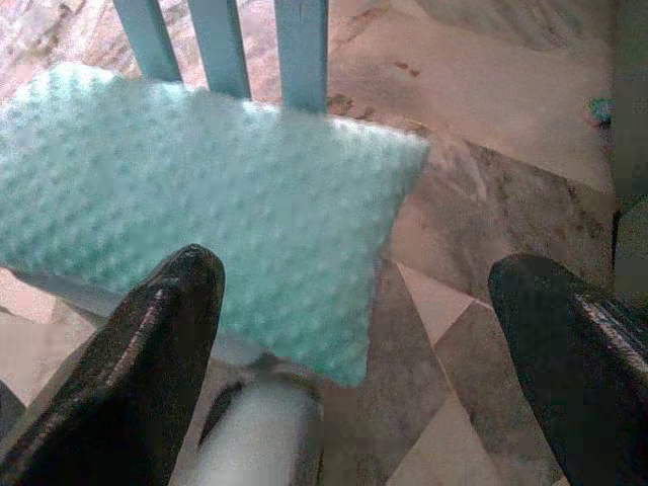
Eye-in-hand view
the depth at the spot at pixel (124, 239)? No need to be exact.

13 inches

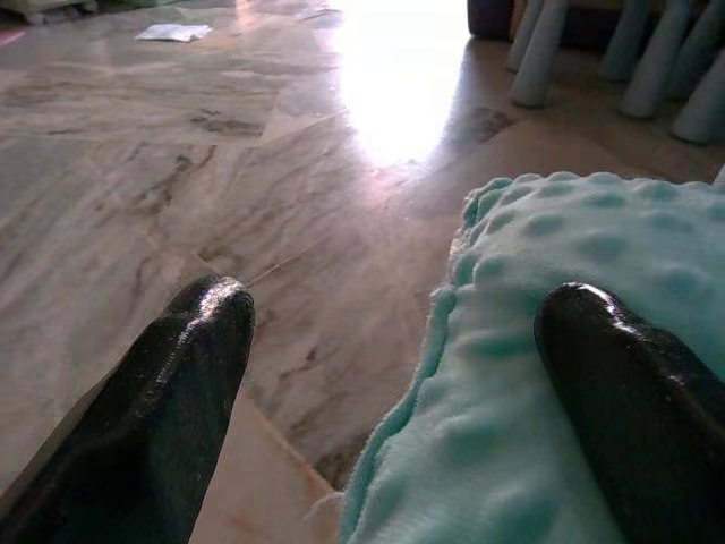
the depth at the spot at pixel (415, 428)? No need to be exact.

4 inches

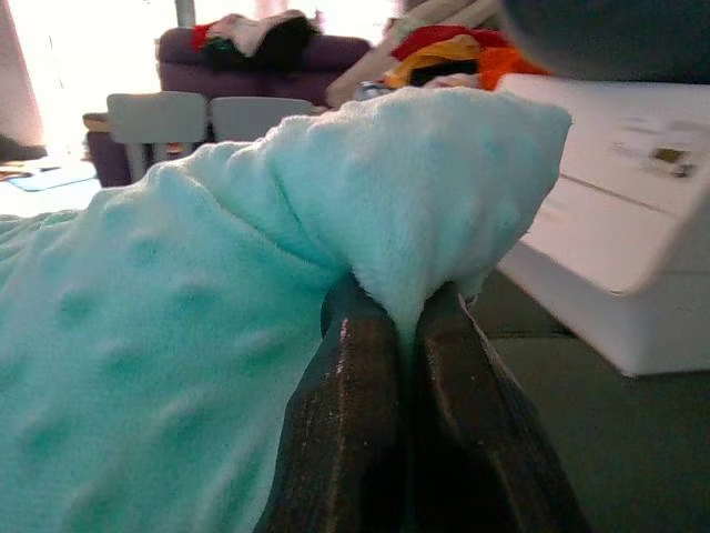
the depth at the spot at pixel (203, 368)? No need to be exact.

4 inches

